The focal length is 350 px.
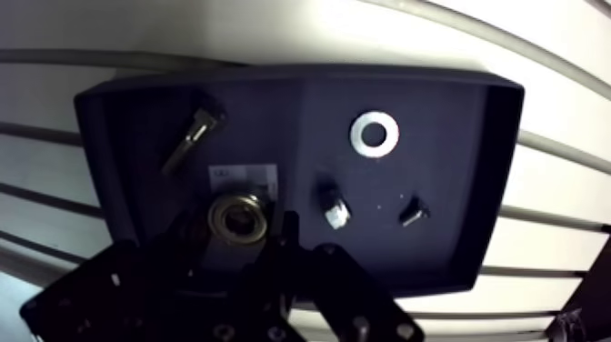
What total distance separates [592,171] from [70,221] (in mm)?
373

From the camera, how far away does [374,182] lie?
182 millimetres

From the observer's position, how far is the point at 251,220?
7.03 inches

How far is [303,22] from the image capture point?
0.15 meters

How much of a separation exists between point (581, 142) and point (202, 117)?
23.1 cm

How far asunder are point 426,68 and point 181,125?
0.12 meters

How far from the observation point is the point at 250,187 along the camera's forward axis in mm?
181

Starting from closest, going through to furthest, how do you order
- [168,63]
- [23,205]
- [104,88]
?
[104,88]
[168,63]
[23,205]

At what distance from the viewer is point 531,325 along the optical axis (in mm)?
261

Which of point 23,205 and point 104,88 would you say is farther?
point 23,205

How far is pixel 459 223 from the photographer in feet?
0.64

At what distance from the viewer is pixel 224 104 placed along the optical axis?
16.3cm

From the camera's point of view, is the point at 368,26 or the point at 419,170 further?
the point at 419,170

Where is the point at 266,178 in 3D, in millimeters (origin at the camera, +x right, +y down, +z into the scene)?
(-18, -1, 181)

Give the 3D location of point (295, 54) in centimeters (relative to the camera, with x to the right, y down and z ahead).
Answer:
(-0.3, -6.0, 15.8)

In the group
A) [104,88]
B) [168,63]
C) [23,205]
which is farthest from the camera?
[23,205]

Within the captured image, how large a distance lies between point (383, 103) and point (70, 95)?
0.17 metres

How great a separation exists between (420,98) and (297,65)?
0.204 ft

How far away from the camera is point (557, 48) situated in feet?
0.49

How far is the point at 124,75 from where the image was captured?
161 mm

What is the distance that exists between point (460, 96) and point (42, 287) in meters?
0.33

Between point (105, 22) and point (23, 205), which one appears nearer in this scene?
point (105, 22)

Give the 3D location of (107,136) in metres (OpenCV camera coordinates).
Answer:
(-0.095, -0.021, 0.151)
